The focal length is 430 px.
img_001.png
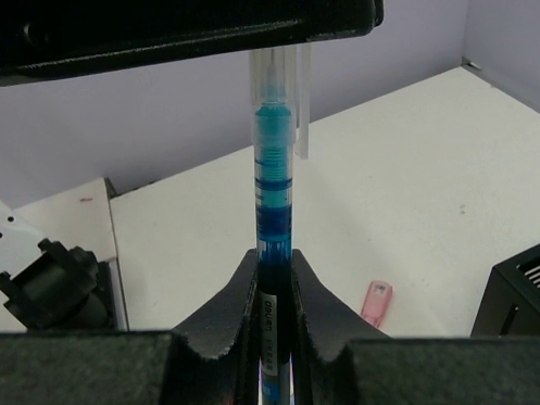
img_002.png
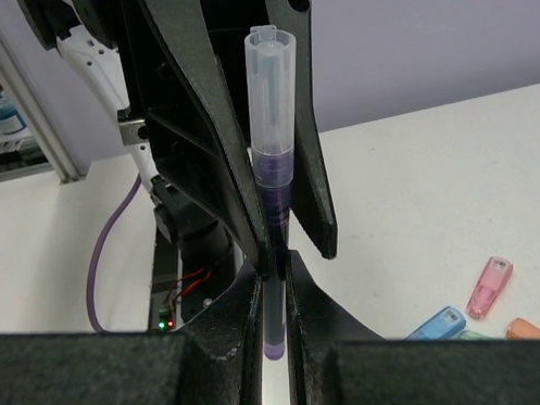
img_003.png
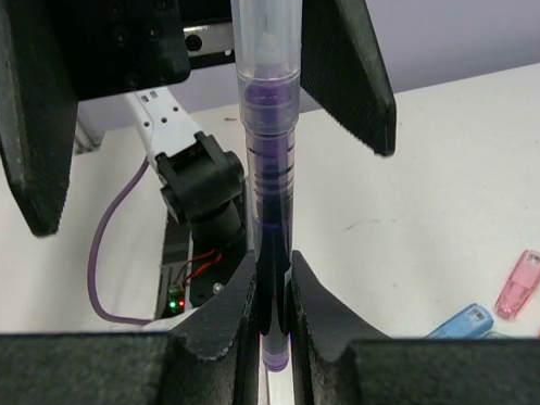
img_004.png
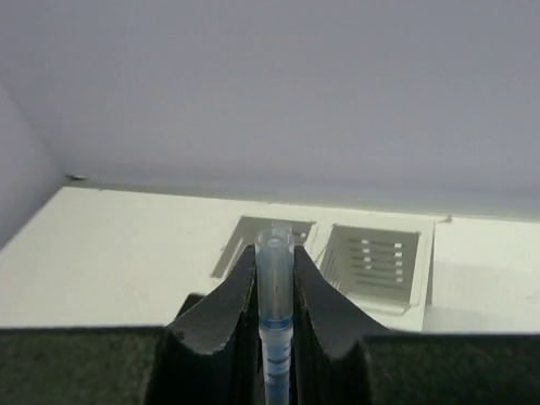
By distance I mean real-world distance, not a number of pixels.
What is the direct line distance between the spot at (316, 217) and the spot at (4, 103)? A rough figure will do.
0.61 m.
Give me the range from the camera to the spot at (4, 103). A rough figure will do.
0.72 m.
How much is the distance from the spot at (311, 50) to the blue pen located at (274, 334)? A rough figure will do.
0.42 m.
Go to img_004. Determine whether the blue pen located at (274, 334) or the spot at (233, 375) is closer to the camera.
The spot at (233, 375).
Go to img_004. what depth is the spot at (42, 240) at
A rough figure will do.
0.68 m.
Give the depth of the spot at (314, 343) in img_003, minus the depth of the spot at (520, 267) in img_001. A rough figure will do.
-0.28 m.
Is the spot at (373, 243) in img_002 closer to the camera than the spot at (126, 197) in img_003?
Yes.
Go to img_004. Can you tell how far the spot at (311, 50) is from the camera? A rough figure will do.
0.48 m.
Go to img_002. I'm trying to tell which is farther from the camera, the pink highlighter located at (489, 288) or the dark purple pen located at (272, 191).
The pink highlighter.
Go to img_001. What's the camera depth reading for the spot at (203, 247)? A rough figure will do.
0.61 m.
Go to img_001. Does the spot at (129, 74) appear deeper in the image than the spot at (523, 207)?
Yes.
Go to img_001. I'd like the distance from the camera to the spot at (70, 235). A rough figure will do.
0.66 m.
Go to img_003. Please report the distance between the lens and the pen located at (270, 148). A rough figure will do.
0.09 m.
